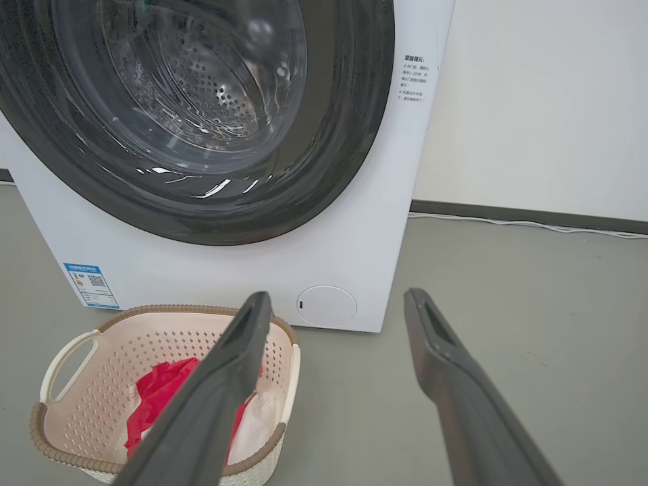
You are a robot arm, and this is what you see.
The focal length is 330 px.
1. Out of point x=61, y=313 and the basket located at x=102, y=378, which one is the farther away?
point x=61, y=313
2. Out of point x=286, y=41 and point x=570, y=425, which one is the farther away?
point x=570, y=425
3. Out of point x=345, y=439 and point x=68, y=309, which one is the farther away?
point x=68, y=309
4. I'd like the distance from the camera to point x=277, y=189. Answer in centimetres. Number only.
44.6
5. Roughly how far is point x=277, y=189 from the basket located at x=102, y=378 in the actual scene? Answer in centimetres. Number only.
37.0
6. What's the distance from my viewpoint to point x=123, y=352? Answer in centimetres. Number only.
49.9
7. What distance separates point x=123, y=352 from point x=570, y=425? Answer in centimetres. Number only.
71.2
